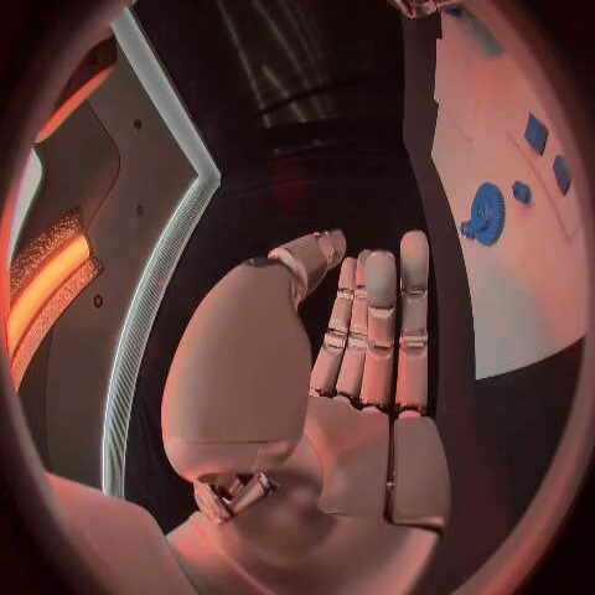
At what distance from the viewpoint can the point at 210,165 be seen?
3.656 feet

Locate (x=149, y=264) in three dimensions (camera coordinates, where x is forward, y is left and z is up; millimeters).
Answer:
(940, 1104, 198)

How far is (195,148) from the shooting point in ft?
3.182

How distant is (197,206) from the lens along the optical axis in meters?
1.135

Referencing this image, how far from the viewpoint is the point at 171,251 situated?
104.2 centimetres

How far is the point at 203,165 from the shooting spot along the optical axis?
3.569 ft

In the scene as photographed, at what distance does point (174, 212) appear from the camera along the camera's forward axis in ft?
3.407

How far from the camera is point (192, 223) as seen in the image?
1.129 metres

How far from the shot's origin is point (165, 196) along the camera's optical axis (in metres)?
0.937

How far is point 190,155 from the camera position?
3.224 feet
